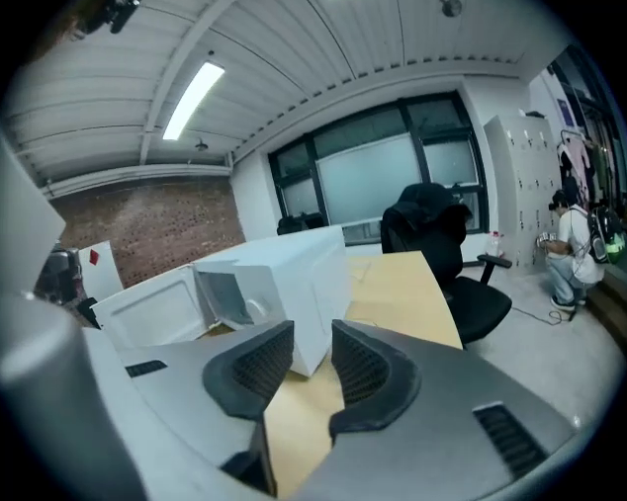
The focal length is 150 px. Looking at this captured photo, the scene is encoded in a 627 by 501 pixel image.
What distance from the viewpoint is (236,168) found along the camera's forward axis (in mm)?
3038

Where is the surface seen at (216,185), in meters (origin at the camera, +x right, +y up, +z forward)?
(-2.267, 1.517, 2.925)

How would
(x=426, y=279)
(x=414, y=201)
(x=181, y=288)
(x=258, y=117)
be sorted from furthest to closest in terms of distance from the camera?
(x=258, y=117) → (x=414, y=201) → (x=426, y=279) → (x=181, y=288)

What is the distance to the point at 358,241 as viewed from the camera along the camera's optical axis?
2.675 meters

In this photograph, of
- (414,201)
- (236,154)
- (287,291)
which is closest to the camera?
(287,291)

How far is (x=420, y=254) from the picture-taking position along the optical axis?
27.03 inches

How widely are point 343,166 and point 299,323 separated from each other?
273.1cm

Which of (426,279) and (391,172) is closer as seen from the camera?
(426,279)

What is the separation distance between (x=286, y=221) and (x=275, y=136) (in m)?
1.634

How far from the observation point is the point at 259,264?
20.3 centimetres

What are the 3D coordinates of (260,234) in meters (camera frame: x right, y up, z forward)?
(-1.224, 0.365, 3.316)

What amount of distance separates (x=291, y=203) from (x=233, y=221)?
5.012ft

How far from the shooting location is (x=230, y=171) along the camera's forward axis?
2.942 meters

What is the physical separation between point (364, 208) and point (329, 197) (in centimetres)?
67.2

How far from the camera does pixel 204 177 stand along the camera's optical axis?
2.663 meters

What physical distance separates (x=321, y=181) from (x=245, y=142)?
6.137ft

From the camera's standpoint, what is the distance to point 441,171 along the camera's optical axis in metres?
1.673

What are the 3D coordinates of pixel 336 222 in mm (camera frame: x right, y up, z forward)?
(439, 523, 2762)

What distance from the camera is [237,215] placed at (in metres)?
3.448

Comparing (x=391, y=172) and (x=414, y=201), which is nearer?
(x=414, y=201)

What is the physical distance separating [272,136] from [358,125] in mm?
1565

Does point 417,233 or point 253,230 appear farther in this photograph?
point 253,230

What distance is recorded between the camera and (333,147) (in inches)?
93.06
